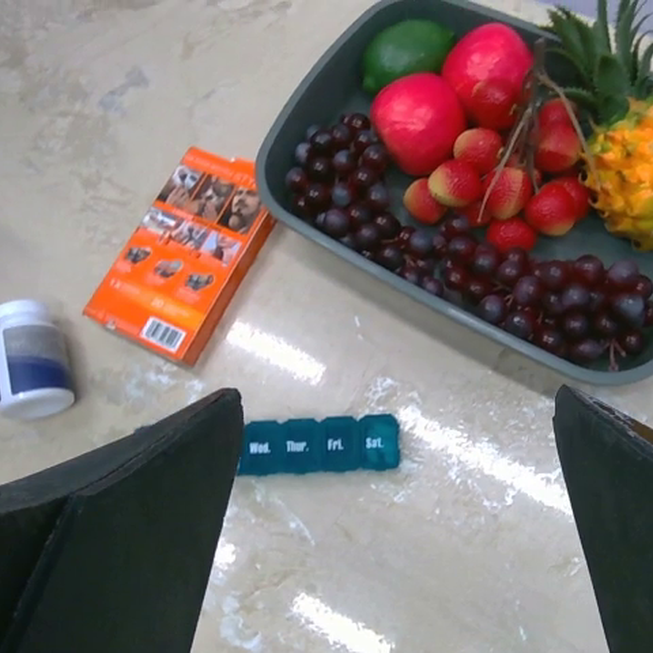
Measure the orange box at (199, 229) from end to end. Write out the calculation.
Real span: about 17.8 cm
Edge pixels: (136, 341), (240, 159)
Span in the image = sqrt((240 - 136)^2 + (341 - 159)^2) = 210 px
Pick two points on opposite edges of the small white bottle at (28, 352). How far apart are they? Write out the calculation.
Real span: about 9.5 cm
Edge pixels: (21, 299), (37, 418)
Span in the image = sqrt((37 - 21)^2 + (418 - 299)^2) = 120 px
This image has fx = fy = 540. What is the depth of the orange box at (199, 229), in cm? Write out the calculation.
Depth = focal length * real span / span in the image = 540 * 17.8 / 210 = 45.8 cm
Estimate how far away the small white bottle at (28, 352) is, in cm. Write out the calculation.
Depth = focal length * real span / span in the image = 540 * 9.5 / 120 = 42.8 cm
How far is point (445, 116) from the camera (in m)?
0.414
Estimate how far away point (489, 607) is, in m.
0.370
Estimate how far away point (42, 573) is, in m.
0.067
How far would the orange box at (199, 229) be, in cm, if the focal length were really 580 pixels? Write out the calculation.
Depth = focal length * real span / span in the image = 580 * 17.8 / 210 = 49.2 cm
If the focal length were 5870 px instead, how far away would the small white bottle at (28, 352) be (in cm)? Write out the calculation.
Depth = focal length * real span / span in the image = 5870 * 9.5 / 120 = 464.7 cm
